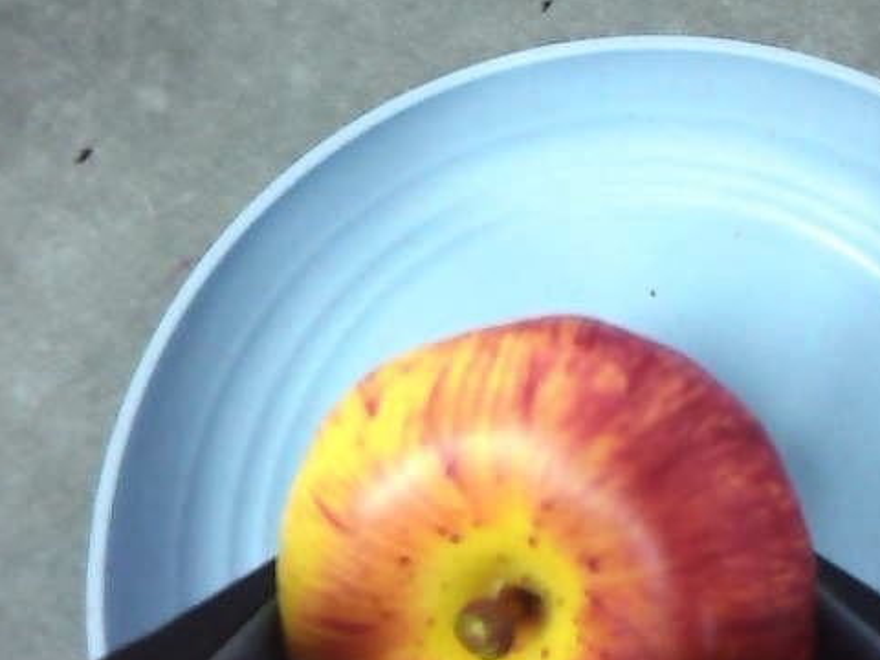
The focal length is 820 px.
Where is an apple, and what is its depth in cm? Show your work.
Pixel: (541, 569)
Opposite edges: (279, 579), (813, 579)
Span in pixels = 813 - 279 = 534 px
Actual span ≈ 6.2 cm
Depth = focal length × actual span / span in pixels = 820 × 6.2 / 534 = 9.5 cm
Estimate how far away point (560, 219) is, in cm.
18.2
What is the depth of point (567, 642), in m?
0.087
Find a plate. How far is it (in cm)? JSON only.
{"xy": [871, 292], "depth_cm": 17.4}
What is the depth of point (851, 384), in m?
0.174
